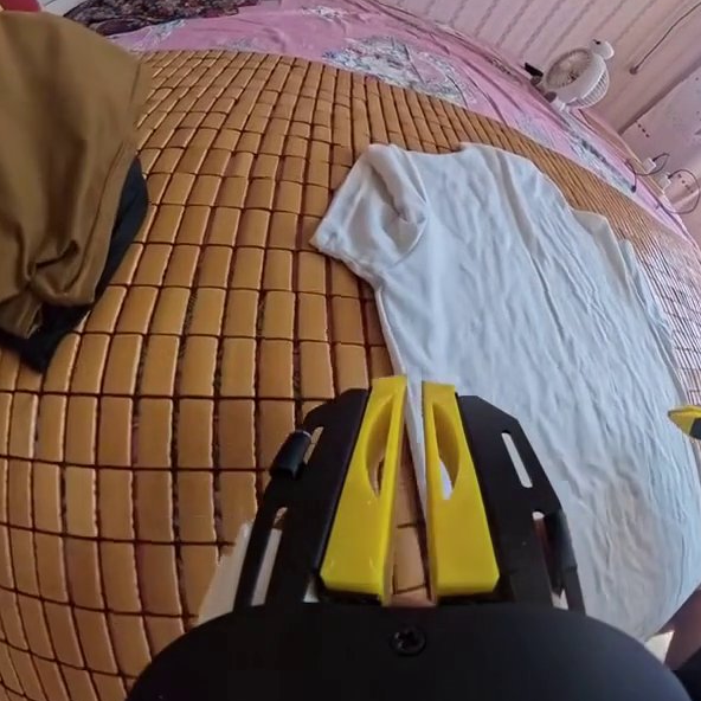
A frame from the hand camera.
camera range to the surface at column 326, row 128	33 cm
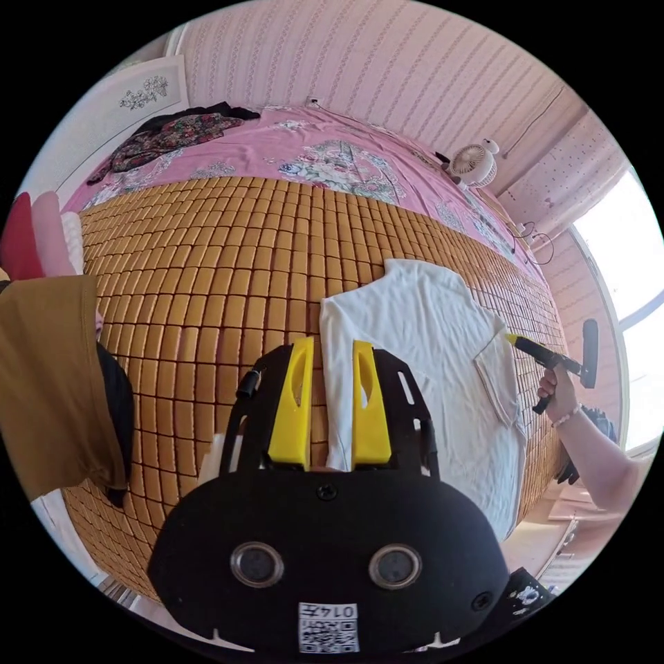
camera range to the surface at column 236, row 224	23 cm
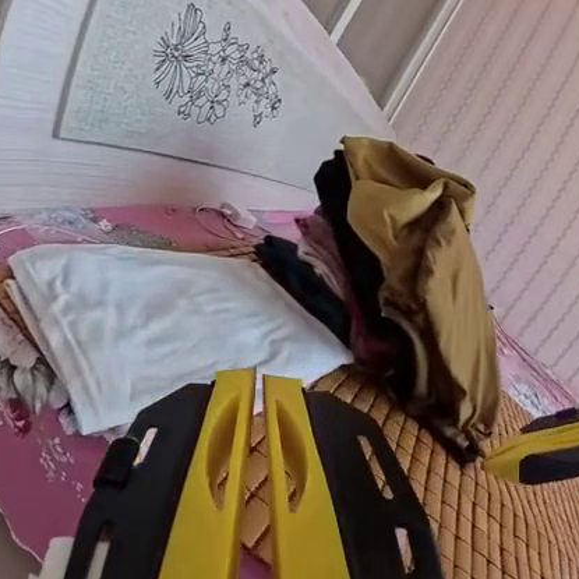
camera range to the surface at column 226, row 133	81 cm
